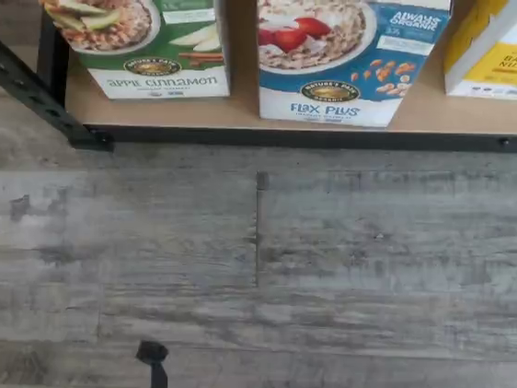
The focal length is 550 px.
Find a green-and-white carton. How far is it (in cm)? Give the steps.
Location: (143, 48)
Opposite edges: (74, 49), (226, 49)
Size in the image = 226 − 74 = 152 px
Real size ≈ 12.6 cm
Depth = focal length × real size / size in the image = 550 × 12.6 / 152 = 45.6 cm
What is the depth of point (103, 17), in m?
0.41
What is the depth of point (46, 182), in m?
0.66
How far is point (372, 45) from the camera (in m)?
0.40
